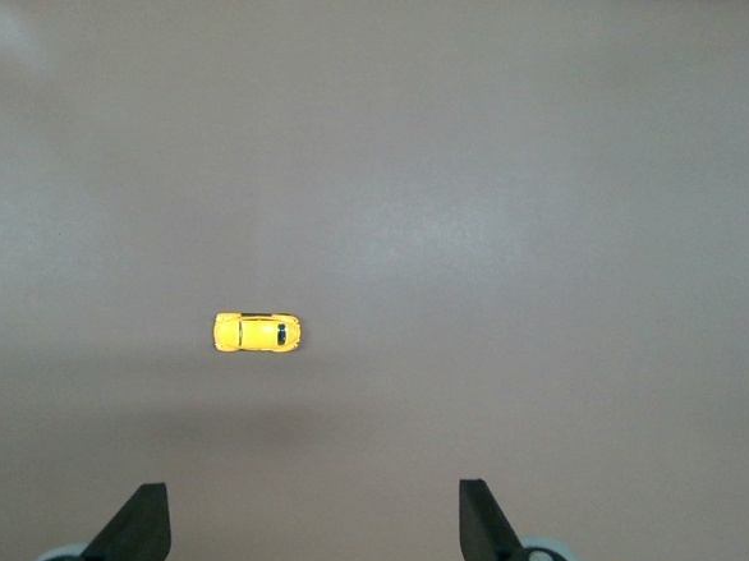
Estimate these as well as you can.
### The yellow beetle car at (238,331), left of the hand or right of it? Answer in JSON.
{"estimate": "left"}

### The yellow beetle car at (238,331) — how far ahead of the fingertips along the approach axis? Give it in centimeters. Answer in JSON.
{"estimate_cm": 42.3}

